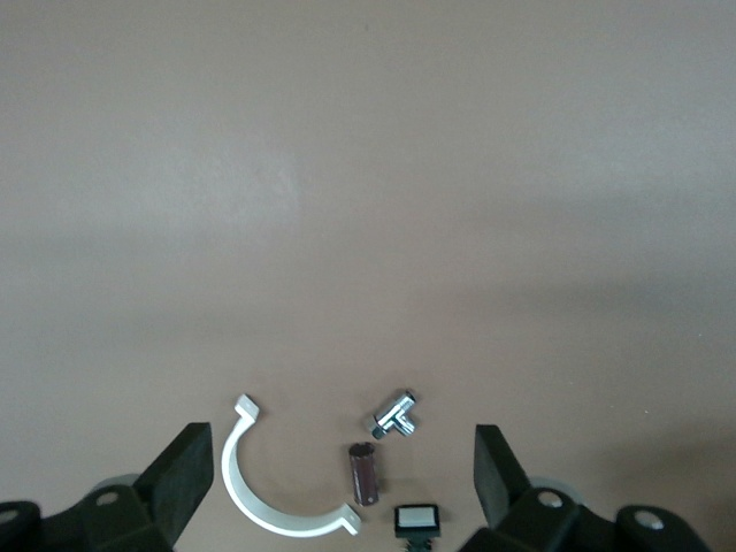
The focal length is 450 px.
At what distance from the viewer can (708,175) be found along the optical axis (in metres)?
0.42

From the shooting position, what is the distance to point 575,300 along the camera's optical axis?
45.5cm

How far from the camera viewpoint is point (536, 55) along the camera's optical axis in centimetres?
41.7

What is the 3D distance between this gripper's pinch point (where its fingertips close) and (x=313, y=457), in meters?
0.38

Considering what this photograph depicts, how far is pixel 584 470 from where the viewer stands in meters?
0.49

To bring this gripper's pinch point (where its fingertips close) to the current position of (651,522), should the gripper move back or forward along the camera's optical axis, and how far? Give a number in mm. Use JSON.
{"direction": "back", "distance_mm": 71}

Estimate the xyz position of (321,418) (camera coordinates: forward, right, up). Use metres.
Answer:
(0.500, -0.056, -0.154)

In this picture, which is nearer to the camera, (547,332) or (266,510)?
(547,332)

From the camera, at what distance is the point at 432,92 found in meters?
0.43

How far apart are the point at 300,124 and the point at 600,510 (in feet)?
1.74

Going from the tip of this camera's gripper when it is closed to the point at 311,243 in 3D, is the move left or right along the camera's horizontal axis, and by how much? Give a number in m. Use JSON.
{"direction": "left", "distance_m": 0.053}

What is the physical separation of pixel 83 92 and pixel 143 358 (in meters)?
0.29

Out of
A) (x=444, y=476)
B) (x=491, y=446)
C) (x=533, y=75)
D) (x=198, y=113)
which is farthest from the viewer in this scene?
(x=444, y=476)

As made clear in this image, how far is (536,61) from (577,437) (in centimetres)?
38.9

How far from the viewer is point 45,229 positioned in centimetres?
48.4

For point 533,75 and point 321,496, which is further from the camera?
point 321,496

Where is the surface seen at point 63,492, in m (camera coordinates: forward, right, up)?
(0.543, -0.378, -0.260)

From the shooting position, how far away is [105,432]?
0.52 m

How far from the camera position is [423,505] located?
50.9cm

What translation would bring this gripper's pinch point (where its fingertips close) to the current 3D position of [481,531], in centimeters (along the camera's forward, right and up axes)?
(-7.8, 3.2, 1.3)

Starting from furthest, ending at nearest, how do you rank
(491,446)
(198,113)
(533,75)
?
(198,113), (533,75), (491,446)

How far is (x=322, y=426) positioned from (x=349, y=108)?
0.34m

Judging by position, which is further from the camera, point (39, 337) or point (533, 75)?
point (39, 337)

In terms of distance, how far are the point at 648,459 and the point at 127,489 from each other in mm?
536

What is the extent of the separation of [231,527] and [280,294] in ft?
0.97

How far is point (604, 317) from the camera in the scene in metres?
0.46

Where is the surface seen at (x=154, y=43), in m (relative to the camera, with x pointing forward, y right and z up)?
(0.440, -0.216, 0.237)
